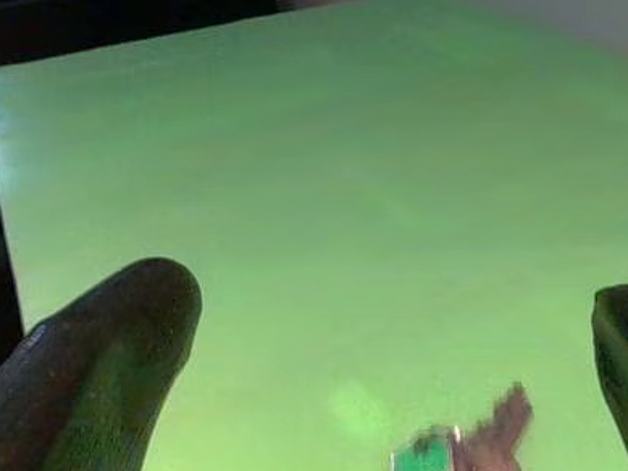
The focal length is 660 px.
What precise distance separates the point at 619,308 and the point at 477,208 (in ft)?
0.780

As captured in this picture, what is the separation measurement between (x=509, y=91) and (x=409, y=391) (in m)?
0.280

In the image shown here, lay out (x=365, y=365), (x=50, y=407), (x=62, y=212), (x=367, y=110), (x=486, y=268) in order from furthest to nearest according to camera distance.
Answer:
1. (x=367, y=110)
2. (x=62, y=212)
3. (x=486, y=268)
4. (x=365, y=365)
5. (x=50, y=407)

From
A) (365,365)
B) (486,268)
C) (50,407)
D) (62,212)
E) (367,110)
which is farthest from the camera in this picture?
(367,110)

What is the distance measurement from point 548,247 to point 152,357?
242 mm

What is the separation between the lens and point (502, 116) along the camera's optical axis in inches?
16.11

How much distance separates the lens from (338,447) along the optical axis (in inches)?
8.31

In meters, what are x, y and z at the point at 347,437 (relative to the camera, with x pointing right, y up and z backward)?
(0.011, -0.067, -0.214)

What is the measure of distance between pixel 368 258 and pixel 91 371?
23.2cm

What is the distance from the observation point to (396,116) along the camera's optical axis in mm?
420

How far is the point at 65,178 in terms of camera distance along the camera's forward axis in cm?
38.7

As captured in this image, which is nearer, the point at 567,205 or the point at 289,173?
the point at 567,205

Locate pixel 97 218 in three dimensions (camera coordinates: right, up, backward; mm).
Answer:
(-113, 9, -346)

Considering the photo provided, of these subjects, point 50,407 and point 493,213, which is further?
point 493,213

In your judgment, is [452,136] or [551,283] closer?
[551,283]

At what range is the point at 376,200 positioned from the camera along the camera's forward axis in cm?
33.8

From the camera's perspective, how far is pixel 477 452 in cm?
20.3

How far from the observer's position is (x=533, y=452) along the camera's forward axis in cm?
20.3

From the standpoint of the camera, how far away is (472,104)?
1.408 ft

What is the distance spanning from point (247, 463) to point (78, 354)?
0.150 meters

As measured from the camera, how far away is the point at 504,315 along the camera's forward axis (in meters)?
0.257

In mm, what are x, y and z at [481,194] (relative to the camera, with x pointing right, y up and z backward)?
(87, 21, -336)
